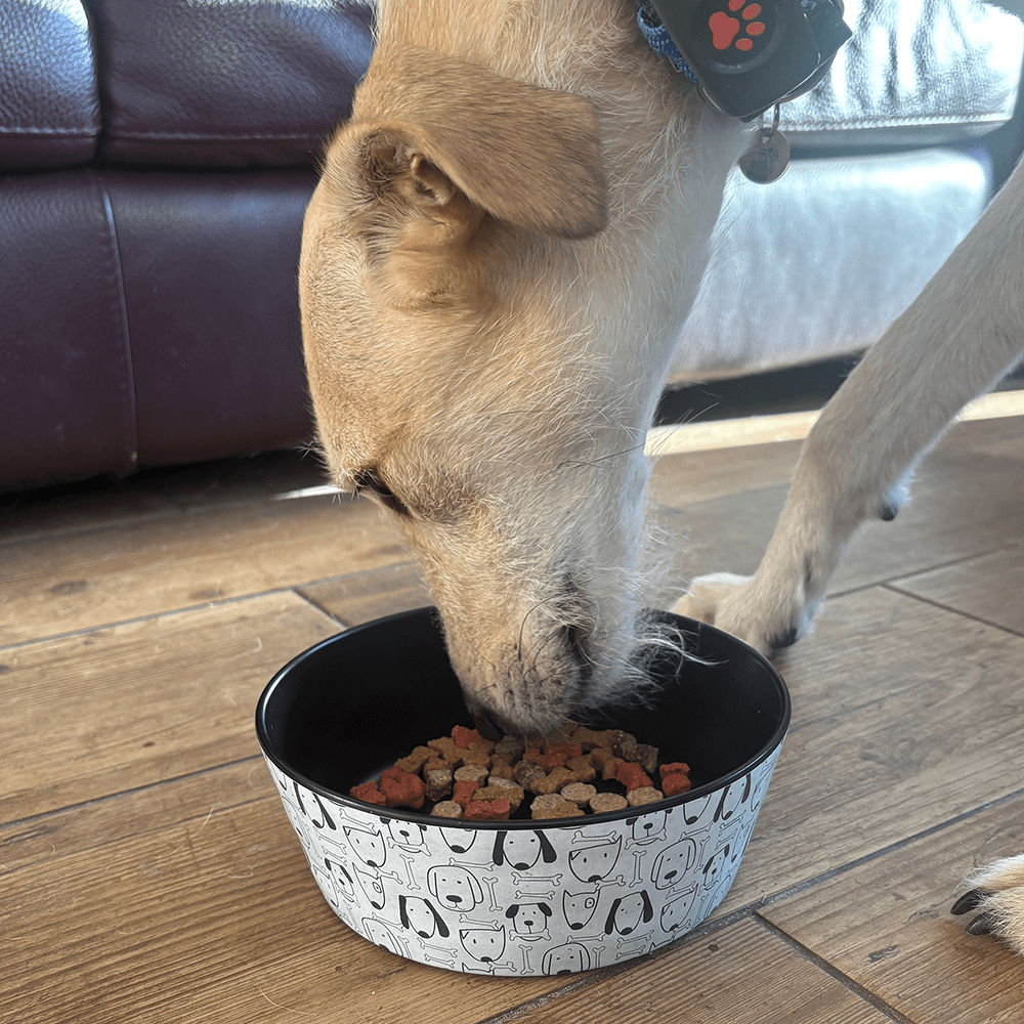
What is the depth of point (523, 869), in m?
0.345
